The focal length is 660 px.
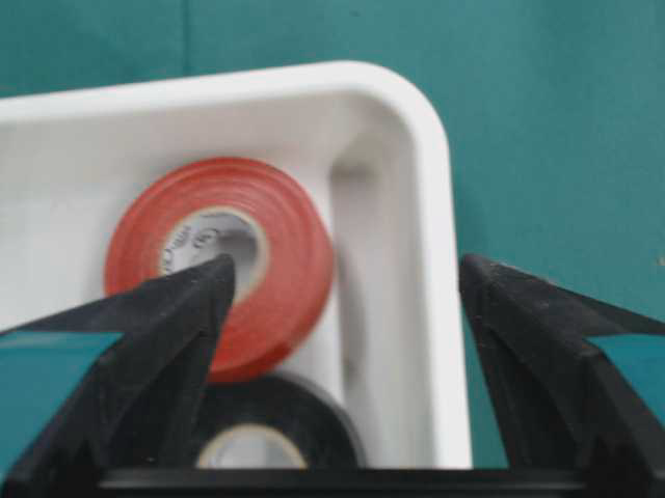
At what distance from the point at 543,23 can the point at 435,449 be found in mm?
150

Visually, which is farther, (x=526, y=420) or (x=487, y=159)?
(x=487, y=159)

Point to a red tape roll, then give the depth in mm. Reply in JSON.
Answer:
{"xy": [286, 260], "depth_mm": 206}

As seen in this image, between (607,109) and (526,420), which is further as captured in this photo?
(607,109)

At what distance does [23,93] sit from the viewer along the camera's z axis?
10.29 inches

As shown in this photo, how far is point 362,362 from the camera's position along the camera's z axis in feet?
0.74

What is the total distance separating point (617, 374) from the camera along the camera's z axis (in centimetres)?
8.0

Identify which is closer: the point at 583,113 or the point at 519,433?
the point at 519,433

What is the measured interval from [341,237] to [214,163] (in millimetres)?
51

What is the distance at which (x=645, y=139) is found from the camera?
0.22 m

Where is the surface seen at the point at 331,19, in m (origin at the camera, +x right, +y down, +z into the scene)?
(0.003, -0.083, 0.244)

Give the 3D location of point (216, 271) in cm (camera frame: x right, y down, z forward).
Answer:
(-2.2, 0.6, 13.9)

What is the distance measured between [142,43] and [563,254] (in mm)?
174

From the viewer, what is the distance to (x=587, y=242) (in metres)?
0.22

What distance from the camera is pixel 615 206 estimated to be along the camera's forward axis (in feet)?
0.72

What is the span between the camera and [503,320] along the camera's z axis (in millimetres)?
119

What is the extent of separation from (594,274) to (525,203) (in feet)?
0.11

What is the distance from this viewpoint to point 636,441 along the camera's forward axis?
6.9 centimetres
